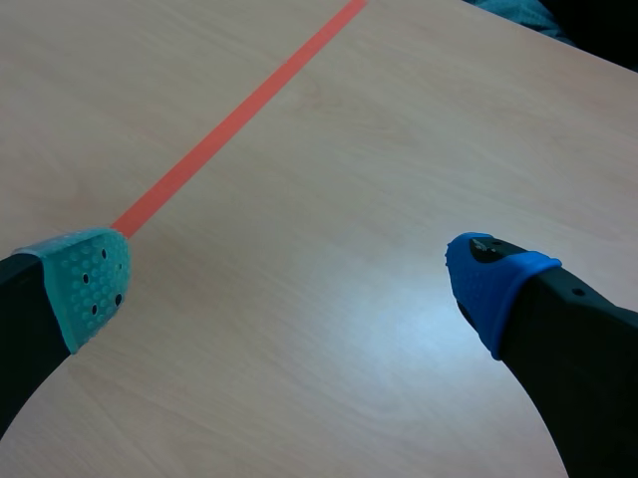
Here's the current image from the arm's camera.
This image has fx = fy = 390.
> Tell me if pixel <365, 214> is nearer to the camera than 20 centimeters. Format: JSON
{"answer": false}
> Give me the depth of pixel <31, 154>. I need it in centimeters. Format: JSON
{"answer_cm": 34.6}
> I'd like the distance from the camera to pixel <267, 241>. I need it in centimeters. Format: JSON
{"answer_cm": 33.0}
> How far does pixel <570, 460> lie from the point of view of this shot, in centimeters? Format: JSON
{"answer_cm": 7.3}
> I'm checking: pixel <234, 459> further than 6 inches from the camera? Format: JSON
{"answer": true}
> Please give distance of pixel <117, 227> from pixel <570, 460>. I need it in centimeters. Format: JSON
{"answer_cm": 33.4}
